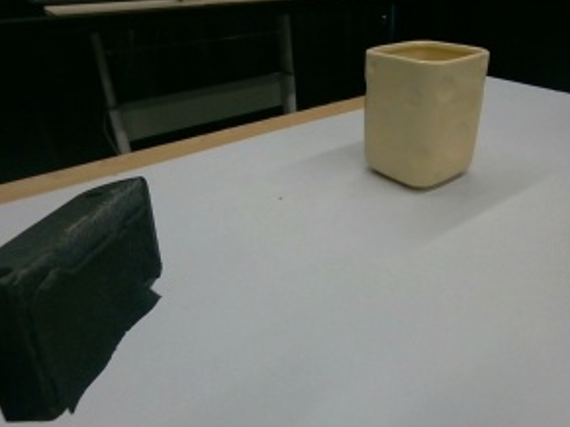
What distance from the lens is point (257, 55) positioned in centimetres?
217.4

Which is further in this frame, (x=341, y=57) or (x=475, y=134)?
(x=341, y=57)

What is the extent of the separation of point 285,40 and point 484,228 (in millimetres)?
1683

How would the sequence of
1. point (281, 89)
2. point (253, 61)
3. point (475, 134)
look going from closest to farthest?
1. point (475, 134)
2. point (281, 89)
3. point (253, 61)

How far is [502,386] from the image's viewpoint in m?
0.191

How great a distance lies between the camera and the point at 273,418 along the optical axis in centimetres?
19.1

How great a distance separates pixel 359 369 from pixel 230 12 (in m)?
1.148

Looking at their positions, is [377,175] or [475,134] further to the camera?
[377,175]

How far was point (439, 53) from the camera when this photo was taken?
0.370 metres

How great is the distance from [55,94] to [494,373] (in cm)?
179.7

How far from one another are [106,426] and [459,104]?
1.018ft

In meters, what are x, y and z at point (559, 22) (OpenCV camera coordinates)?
(0.493, -0.345, 0.705)

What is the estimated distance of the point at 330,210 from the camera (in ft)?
1.132

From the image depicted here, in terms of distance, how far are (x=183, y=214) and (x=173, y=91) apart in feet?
6.139

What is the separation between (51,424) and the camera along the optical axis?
199mm

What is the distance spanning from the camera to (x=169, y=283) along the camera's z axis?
11.02 inches

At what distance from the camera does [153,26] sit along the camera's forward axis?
109.6 centimetres

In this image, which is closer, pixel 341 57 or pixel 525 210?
pixel 525 210

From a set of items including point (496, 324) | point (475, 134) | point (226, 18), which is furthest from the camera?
point (226, 18)

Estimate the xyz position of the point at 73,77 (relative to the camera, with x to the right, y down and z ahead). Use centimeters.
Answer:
(-75.8, -49.3, 162.9)

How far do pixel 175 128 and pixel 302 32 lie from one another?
3.000ft

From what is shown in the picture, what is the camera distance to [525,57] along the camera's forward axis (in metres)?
0.788

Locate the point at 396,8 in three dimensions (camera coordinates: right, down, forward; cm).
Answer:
(37.1, -68.2, 137.1)
